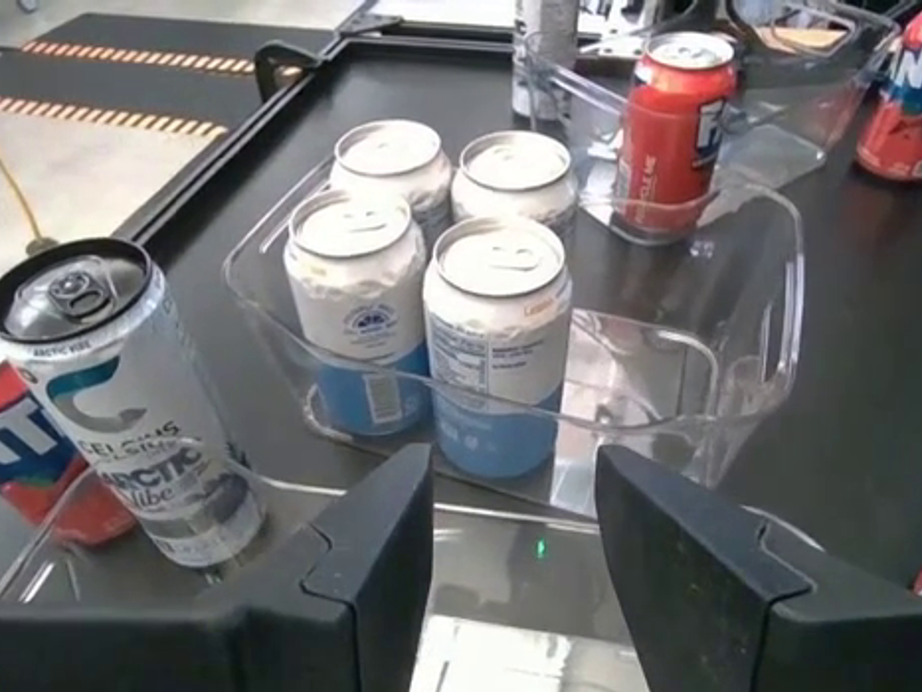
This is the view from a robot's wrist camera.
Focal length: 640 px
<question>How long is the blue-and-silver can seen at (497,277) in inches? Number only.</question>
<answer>5.2</answer>
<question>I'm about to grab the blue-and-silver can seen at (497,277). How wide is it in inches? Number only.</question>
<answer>2.4</answer>
